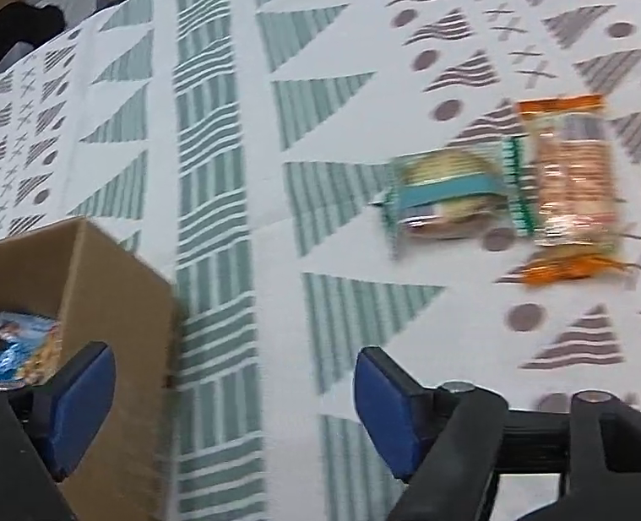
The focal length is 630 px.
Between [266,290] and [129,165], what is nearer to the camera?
[266,290]

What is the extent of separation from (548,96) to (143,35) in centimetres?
39.5

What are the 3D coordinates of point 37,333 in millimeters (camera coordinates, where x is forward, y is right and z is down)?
(365, -175, 48)

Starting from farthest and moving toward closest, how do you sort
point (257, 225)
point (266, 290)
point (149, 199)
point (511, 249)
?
point (149, 199)
point (257, 225)
point (266, 290)
point (511, 249)

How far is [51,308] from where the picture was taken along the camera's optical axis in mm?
368

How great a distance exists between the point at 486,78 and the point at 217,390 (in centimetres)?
24.0

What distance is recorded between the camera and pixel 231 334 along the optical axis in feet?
1.133

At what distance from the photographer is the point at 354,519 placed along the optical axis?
0.878 feet

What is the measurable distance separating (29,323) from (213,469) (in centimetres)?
15.6

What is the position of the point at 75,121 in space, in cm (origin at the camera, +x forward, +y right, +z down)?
(53.1, -22.0, -12.5)

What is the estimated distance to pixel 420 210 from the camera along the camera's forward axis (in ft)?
1.038

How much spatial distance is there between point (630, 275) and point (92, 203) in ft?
1.236

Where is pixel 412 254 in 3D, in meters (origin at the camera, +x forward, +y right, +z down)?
(0.328, 0.048, -0.003)

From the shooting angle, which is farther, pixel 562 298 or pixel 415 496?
pixel 562 298

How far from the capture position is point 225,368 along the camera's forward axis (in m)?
0.337

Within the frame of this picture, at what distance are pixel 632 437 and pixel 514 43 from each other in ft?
1.101

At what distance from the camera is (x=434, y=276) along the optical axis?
0.317 m

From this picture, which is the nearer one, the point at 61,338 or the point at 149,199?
the point at 61,338

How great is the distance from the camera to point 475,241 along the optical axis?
1.039 ft

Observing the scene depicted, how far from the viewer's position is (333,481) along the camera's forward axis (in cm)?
28.1

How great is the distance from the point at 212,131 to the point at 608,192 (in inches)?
10.95

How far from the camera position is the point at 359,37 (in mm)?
425

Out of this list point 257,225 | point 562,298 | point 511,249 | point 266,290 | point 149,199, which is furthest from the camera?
point 149,199
